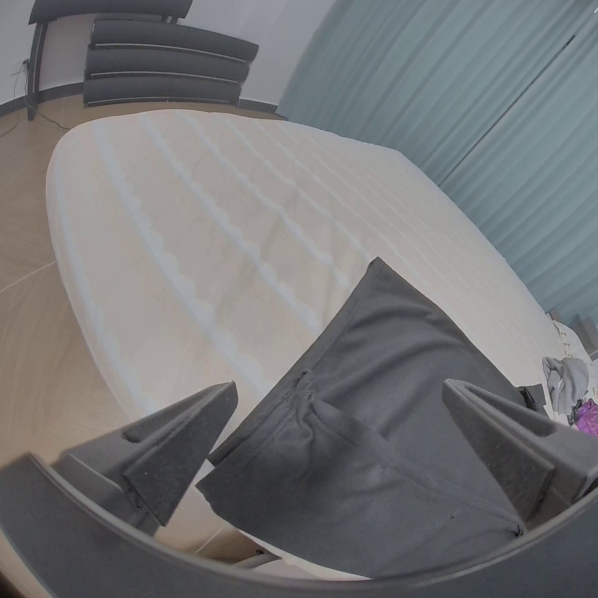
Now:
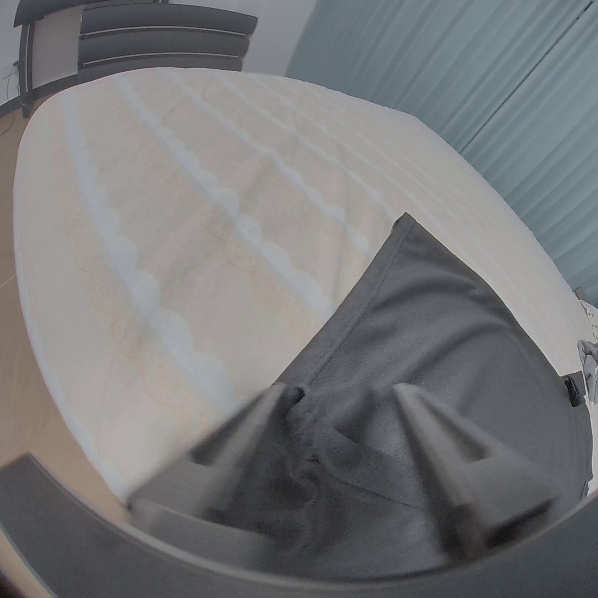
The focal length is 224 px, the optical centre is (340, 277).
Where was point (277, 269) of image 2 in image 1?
[287, 301]
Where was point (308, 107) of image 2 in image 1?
[305, 157]
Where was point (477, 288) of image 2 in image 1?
[433, 314]
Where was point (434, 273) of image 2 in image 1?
[398, 303]
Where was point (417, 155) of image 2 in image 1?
[396, 196]
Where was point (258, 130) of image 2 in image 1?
[267, 186]
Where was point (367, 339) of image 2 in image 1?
[345, 348]
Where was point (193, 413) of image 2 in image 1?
[239, 389]
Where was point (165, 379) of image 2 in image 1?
[221, 369]
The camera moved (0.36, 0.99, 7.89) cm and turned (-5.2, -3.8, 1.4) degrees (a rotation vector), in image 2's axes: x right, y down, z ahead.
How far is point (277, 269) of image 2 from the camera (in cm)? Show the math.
Same point in image 1: (287, 301)
Lens distortion: small
Corrected for the turn = (287, 301) rotated by (5.2, 3.8, -1.4) degrees = (303, 281)
Shift in x = 303 - 277 = 26 px
Pixels from centre = 303 - 340 = -37 px
Depth = (focal length × move right - pixels from centre × move ahead) / shift = (224 × 0.36 - (-37) × 7.89) / 26 = (80.64 - (-291.93)) / 26 = 372.57 / 26 = 14.3 cm
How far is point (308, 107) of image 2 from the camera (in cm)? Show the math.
Same point in image 1: (305, 157)
Lens distortion: too large to triangulate
Estimated depth ≈ 33.4 cm
